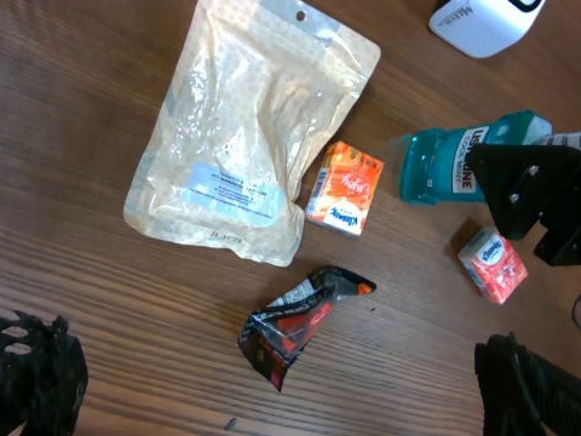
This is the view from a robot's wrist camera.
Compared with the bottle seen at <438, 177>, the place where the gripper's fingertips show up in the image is lower.
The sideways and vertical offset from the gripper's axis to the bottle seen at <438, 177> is 140 mm right and 51 mm down.
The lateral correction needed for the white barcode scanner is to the right.
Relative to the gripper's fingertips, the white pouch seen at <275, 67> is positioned 8 mm left, 42 mm up and 270 mm forward.
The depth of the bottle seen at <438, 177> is 357 mm.
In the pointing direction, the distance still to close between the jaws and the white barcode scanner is 363 mm.
